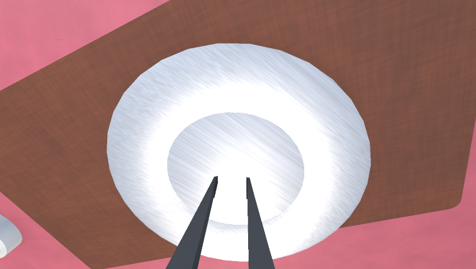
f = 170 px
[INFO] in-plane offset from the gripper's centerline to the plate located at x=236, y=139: right by 0.4 centimeters, then up by 3.9 centimeters
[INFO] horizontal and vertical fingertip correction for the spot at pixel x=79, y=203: left by 19.1 centimeters, then down by 5.8 centimeters
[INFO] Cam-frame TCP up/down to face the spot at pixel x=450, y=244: down
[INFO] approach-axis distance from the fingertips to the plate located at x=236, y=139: 0.8 centimeters
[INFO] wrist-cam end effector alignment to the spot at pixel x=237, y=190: right by 0.5 centimeters, then down by 2.1 centimeters
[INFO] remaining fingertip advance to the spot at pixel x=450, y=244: 1.1 centimeters
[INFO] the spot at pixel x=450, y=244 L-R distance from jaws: right by 25.2 centimeters
